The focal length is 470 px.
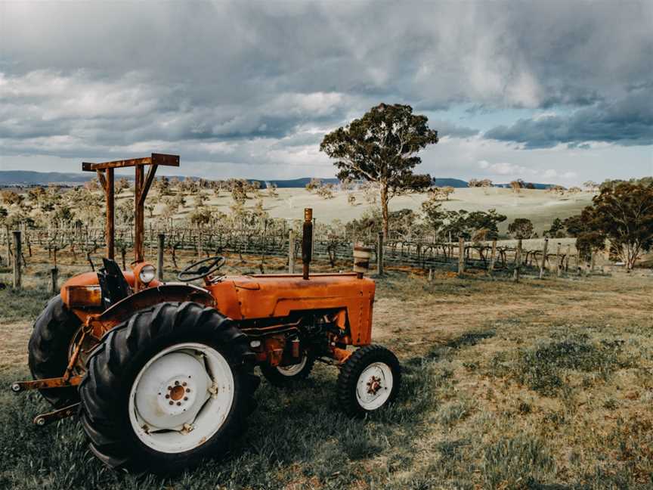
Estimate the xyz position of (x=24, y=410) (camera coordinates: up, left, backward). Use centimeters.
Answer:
(-140, 256, -401)

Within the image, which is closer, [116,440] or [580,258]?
[116,440]

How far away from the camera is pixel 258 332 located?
159 inches

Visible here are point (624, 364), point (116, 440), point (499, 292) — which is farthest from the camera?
point (499, 292)

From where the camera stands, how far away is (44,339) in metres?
3.83

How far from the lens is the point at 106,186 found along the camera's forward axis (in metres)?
3.95

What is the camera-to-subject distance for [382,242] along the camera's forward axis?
1648 centimetres

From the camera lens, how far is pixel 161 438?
314cm

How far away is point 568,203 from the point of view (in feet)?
215

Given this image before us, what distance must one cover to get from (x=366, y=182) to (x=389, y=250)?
7.49 meters

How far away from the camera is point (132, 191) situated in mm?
77250

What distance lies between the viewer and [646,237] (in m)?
27.3

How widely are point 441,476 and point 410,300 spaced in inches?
340

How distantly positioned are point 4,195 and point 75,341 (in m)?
66.8

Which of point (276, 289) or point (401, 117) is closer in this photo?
point (276, 289)

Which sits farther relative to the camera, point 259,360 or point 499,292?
point 499,292

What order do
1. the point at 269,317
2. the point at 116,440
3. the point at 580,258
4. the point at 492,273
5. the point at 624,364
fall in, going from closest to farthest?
the point at 116,440 < the point at 269,317 < the point at 624,364 < the point at 492,273 < the point at 580,258

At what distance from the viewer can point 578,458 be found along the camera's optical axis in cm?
353

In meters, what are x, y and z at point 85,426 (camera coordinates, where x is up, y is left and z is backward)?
(-1.08, 1.44, -2.83)

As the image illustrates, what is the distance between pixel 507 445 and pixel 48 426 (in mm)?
3601

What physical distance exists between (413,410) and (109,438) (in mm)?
2650

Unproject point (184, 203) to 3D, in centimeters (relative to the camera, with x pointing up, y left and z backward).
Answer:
(533, 1833, -6112)

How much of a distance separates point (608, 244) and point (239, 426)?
1477 inches
